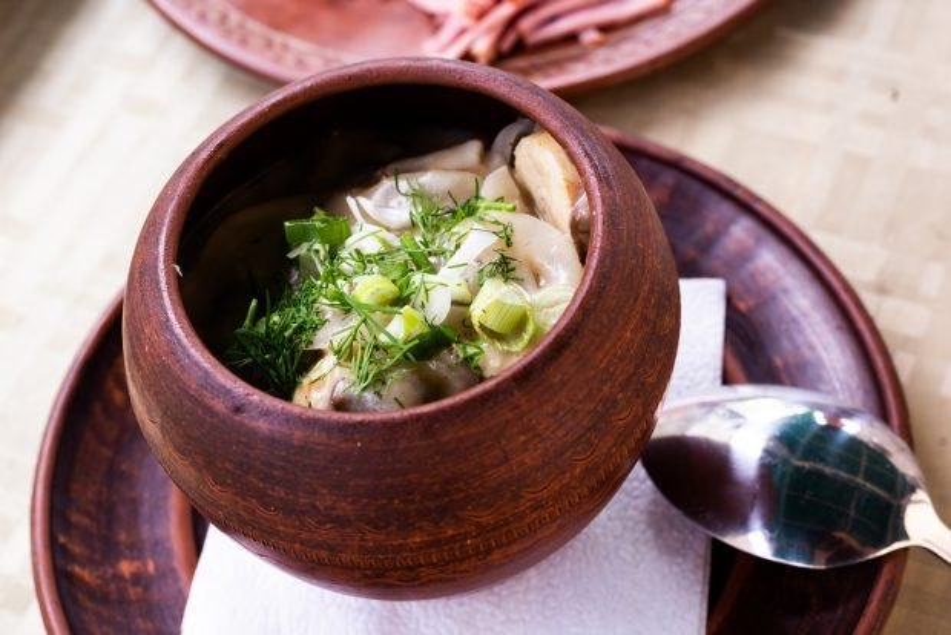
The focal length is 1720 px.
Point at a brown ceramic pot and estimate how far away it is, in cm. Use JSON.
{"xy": [417, 456], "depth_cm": 35.0}
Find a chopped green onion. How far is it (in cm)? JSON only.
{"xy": [503, 315], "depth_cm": 37.3}
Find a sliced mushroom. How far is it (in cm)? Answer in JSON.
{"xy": [552, 184], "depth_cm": 39.6}
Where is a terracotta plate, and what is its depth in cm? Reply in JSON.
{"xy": [769, 338], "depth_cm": 45.8}
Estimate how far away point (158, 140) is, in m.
0.574
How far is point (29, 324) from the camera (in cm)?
52.6
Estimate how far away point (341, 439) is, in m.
0.351
